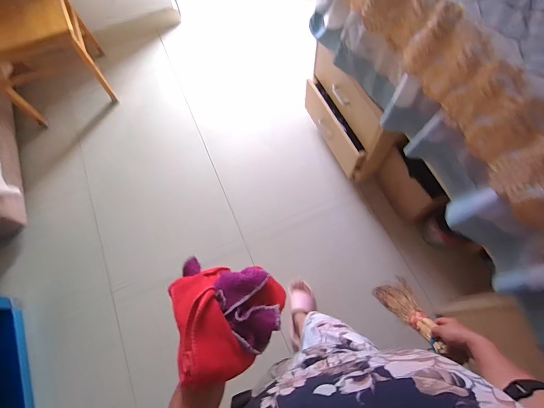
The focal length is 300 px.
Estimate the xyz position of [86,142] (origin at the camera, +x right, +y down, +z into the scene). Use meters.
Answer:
(-0.988, -0.328, 1.599)

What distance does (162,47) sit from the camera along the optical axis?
1.891 m

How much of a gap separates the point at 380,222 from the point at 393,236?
0.085 metres

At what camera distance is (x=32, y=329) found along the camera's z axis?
1221 millimetres

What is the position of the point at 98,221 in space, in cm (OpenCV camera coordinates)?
(-81.8, 8.2, 141.6)

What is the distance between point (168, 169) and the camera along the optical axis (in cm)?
170.4

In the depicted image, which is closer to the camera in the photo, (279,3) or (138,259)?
(138,259)

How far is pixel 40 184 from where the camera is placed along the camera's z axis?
1488 mm

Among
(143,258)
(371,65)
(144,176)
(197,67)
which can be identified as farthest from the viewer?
(197,67)

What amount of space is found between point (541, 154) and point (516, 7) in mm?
305

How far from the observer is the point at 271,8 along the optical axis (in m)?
2.036

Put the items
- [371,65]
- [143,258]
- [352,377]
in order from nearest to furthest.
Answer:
1. [352,377]
2. [371,65]
3. [143,258]

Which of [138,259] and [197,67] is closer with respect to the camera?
[138,259]

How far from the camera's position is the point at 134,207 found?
156.7 centimetres

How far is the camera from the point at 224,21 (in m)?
1.992

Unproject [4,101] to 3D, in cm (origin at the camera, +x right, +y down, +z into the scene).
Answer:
(-124.9, -48.2, 140.5)

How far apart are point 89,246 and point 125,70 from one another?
121.0 cm

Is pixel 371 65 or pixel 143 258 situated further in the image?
pixel 143 258

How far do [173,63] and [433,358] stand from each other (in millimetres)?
2030

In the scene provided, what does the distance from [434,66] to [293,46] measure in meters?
1.398

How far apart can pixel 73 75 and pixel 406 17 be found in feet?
5.213

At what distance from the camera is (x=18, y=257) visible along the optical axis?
126.8cm

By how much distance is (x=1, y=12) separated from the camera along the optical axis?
129.4 centimetres
